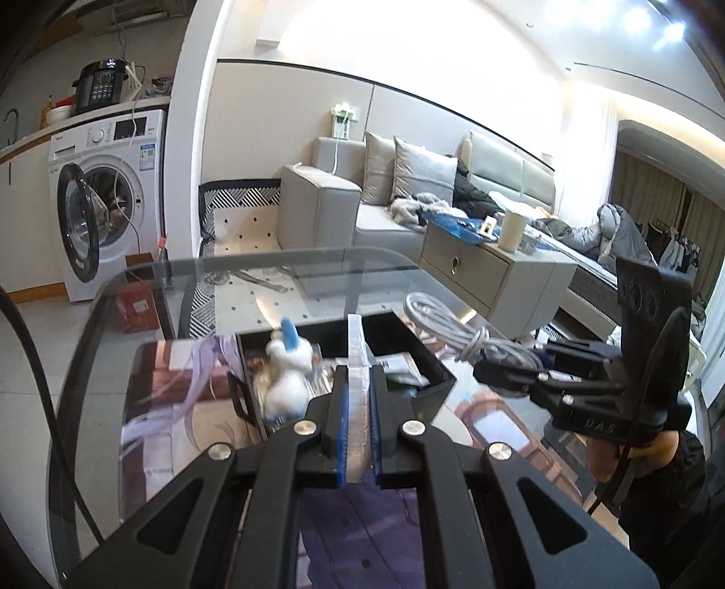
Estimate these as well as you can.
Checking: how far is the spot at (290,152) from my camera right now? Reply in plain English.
It's roughly 151.6 cm from the lens.
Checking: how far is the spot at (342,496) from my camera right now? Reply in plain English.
It's roughly 19.5 cm from the lens.
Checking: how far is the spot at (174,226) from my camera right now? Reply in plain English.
It's roughly 100.2 cm from the lens.
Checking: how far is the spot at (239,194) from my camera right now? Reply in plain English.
It's roughly 151.3 cm from the lens.
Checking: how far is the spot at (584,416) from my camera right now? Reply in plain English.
It's roughly 10.3 cm from the lens.
